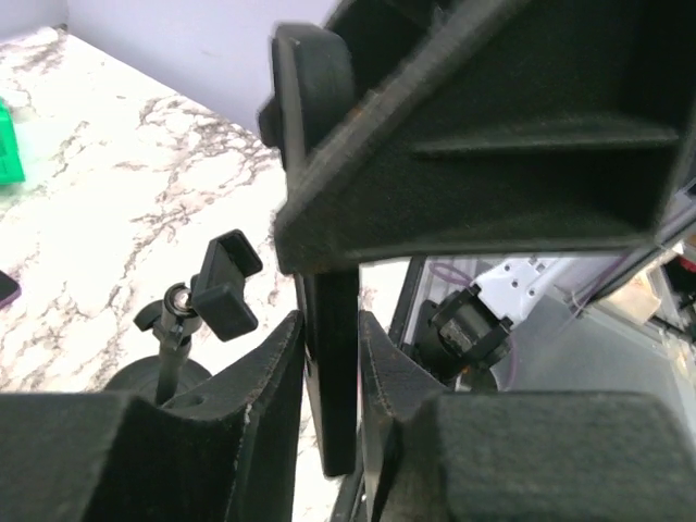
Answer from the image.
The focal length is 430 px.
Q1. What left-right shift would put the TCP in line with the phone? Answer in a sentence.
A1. The lateral shift required before the jaws line up with the phone is 328 millimeters to the left.

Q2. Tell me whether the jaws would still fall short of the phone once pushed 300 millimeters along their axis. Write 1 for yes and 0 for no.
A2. 0

